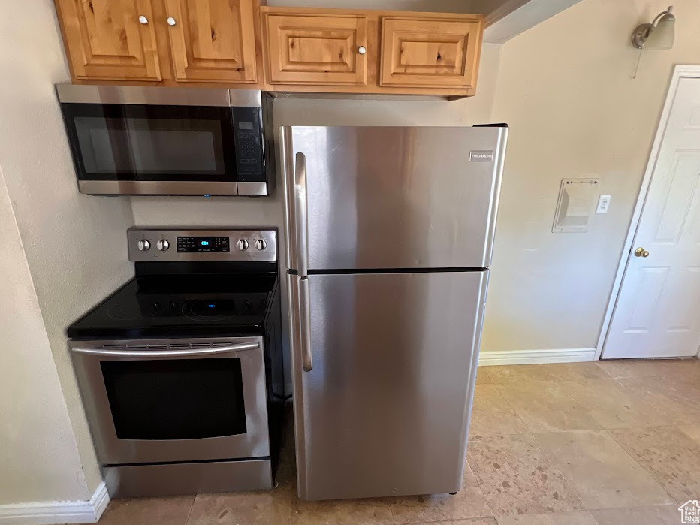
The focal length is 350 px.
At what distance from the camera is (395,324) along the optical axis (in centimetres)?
133

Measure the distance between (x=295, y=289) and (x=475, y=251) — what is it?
67 cm

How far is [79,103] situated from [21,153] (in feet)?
1.05

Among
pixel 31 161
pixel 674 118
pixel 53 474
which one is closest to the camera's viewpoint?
pixel 31 161

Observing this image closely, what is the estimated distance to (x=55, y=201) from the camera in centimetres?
132

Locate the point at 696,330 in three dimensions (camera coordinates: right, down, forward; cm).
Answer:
(270, 53, 274)

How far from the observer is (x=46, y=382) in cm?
132

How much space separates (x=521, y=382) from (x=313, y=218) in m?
2.14

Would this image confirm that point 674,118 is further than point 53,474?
Yes

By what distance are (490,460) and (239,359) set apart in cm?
145

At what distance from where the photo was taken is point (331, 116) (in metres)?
1.87

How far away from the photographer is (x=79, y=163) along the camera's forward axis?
1.41m

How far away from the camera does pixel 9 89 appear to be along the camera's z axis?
112cm

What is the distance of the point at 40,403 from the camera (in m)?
1.35

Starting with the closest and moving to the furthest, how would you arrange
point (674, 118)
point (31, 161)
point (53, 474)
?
point (31, 161), point (53, 474), point (674, 118)

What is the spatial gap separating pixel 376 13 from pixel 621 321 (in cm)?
275

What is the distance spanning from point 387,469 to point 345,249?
3.36ft

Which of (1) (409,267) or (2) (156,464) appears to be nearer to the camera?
(1) (409,267)

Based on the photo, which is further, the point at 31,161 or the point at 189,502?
the point at 189,502

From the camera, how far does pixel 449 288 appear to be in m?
1.31

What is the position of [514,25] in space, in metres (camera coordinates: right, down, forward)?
(0.76, -1.09, 1.60)

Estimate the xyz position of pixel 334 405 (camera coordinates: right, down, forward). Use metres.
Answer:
(-0.06, 0.58, 1.42)

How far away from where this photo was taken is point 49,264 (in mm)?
1276
